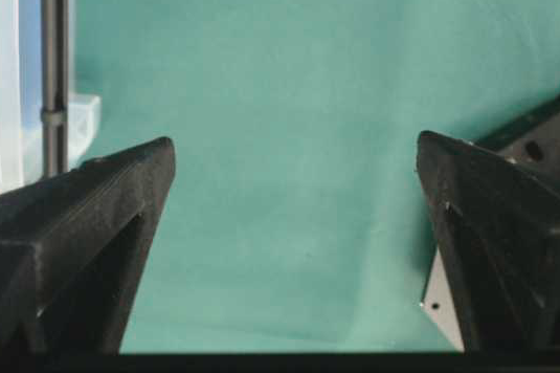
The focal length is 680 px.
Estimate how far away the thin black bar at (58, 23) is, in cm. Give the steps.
Physical size ≈ 1.0 cm
Edges: (41, 23), (68, 23)
Size in pixels = 68 − 41 = 27 px
Distance = focal length × physical size / size in pixels = 680 × 1.0 / 27 = 25.2 cm
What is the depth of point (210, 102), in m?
0.366
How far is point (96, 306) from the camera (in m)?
0.121
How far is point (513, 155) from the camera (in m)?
0.352
